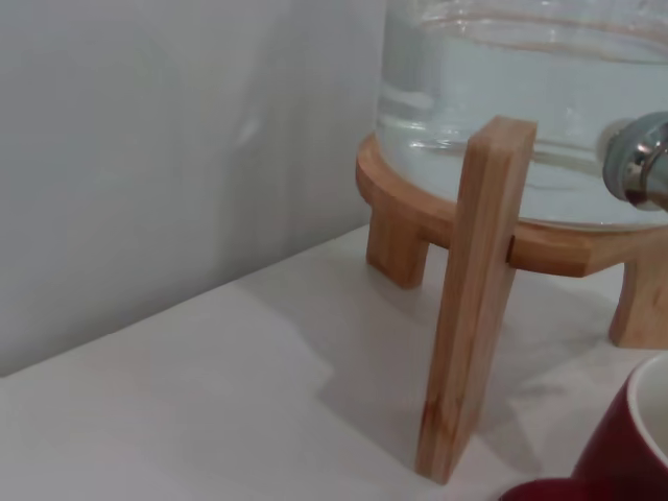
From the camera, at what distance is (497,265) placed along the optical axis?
218 mm

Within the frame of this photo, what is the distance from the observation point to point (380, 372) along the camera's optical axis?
0.310 metres

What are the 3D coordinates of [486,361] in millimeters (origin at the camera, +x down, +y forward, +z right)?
(43, 255, 64)

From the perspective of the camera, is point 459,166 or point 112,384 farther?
point 112,384

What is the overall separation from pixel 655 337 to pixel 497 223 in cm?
19.0

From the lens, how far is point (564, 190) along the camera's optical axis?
0.224 m

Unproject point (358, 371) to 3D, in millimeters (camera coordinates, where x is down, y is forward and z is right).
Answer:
(57, 310, 15)

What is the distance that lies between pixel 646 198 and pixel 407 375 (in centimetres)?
14.2

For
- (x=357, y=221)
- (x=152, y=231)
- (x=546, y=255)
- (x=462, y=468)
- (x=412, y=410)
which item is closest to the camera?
(x=546, y=255)

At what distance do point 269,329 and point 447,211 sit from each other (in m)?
0.134

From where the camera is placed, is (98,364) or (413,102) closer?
(413,102)

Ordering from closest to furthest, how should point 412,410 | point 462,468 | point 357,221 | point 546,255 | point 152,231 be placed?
1. point 546,255
2. point 462,468
3. point 412,410
4. point 152,231
5. point 357,221

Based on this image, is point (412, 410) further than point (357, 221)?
No

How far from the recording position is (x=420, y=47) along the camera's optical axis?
0.750 ft

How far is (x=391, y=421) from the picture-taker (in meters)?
0.281

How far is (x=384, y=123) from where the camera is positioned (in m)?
0.268

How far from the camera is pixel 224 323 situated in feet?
1.103

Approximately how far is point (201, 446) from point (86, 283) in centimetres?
10.6

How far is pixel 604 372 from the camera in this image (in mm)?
322

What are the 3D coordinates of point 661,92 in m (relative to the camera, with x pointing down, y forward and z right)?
(-0.051, 0.203, 0.106)

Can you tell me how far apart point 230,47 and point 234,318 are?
0.140 m

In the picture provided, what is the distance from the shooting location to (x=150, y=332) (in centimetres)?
32.5

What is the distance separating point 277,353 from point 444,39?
0.170 m
